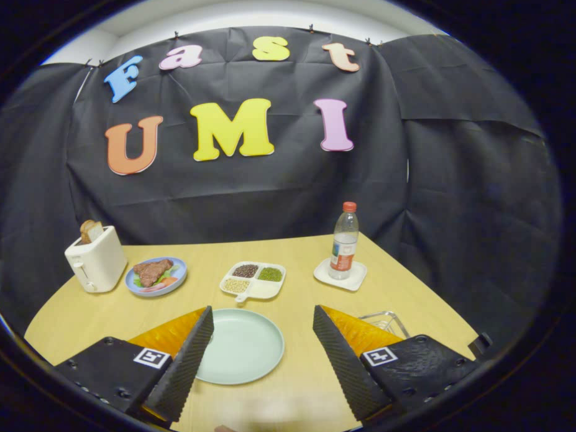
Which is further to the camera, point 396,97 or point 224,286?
point 396,97

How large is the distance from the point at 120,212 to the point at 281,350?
95.6 cm

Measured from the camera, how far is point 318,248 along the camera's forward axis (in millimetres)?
694

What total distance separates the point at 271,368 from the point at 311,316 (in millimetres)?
173

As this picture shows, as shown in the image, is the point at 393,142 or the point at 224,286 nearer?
the point at 224,286

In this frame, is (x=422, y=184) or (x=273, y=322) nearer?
(x=273, y=322)

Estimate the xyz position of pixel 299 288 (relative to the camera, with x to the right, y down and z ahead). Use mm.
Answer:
(32, 211, 478)

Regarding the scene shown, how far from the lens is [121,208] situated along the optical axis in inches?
27.86

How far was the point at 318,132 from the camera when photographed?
845 mm

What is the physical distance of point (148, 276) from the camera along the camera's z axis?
42.8cm

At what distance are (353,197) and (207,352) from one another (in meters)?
0.935

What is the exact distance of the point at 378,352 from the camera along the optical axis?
6.4 centimetres

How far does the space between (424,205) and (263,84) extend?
40.02 inches

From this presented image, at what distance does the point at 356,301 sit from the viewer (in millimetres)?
412

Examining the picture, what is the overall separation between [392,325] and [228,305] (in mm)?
372

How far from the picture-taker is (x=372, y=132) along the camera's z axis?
868 mm

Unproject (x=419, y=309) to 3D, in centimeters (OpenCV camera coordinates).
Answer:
(31.6, 24.2, 33.6)

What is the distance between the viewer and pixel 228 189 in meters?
0.837

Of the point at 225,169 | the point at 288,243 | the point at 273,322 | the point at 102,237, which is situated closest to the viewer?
the point at 273,322

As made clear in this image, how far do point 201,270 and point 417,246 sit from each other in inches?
40.26

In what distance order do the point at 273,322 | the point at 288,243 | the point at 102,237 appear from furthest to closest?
the point at 288,243 → the point at 102,237 → the point at 273,322

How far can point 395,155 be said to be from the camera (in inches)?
34.78

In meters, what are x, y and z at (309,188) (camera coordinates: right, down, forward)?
(0.098, -0.144, 0.912)
